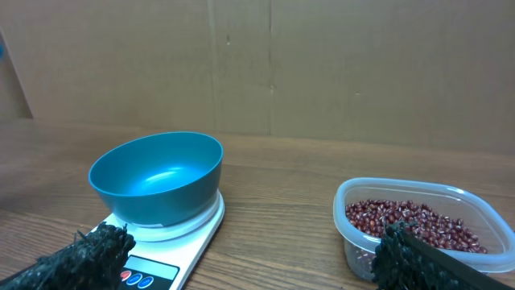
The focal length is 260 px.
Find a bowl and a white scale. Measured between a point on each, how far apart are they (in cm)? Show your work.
Bowl: at (154, 177), depth ~ 40.7 cm
White scale: at (165, 254), depth ~ 29.8 cm
Offset in the image plane ~ 9.2 cm
Depth offset = 40.7 - 29.8 = 10.9 cm
Total distance = sqrt(offset in the image plane**2 + depth offset**2) = sqrt(9.2**2 + 10.9**2) = 14.3 cm
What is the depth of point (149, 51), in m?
0.660
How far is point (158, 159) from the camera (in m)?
0.415
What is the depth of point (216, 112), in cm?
67.2
